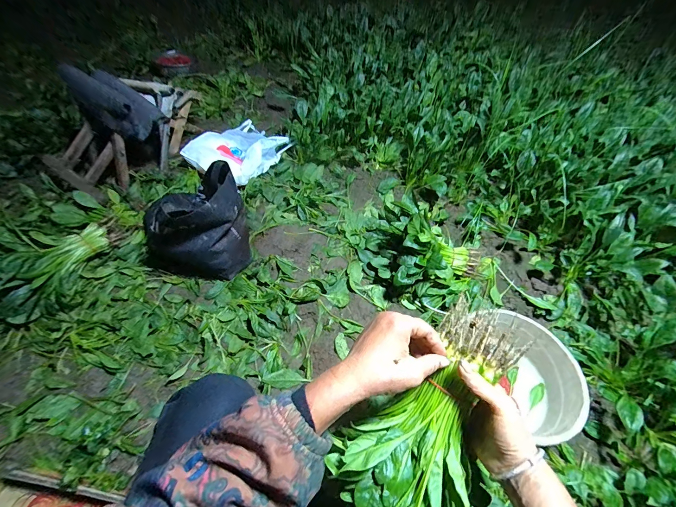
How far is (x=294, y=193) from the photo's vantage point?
43.02 inches

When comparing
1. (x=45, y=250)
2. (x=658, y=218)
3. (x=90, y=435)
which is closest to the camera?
(x=90, y=435)

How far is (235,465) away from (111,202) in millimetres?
973

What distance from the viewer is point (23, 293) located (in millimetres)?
725

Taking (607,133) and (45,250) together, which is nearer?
(45,250)

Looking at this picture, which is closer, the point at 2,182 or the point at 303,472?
the point at 303,472

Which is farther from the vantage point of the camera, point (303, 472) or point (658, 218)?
point (658, 218)

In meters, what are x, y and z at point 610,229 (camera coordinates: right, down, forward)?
(0.760, -0.068, 0.864)

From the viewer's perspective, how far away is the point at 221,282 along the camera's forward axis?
86.4 centimetres

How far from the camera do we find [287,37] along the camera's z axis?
1652 mm

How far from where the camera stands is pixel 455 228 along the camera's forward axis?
3.518 feet

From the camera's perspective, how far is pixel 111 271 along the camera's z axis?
0.898m

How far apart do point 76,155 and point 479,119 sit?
140.9cm

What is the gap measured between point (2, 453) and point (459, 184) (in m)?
1.384

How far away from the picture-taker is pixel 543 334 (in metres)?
0.746

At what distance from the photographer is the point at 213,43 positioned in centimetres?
189.5

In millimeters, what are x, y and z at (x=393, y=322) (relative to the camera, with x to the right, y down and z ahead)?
(58, 72, 325)

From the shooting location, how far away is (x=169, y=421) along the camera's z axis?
0.361m

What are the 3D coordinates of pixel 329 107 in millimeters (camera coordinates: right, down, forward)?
(-31, -533, 1132)

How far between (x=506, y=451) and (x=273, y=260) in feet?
2.372

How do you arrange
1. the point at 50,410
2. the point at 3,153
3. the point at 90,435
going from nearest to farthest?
the point at 90,435 → the point at 50,410 → the point at 3,153

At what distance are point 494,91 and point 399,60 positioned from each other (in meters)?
0.452

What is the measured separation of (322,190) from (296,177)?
0.127m
